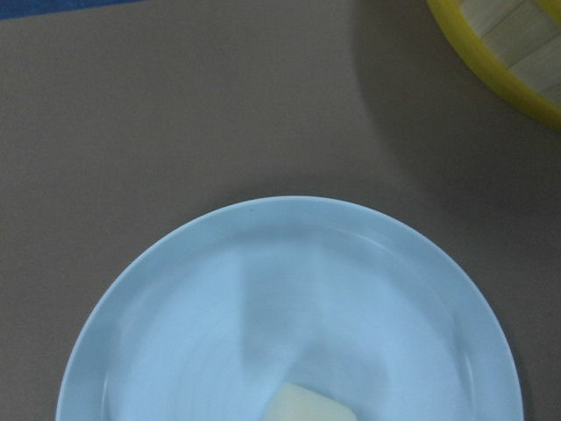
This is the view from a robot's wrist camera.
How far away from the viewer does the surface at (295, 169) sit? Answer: 18.9 cm.
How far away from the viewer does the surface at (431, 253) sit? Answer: 16.9 cm.
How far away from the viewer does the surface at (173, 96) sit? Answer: 18.9 cm.
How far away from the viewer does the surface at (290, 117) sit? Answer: 19.1 cm.
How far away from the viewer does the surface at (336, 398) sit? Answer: 18.0 cm.
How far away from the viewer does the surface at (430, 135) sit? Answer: 19.4 cm.
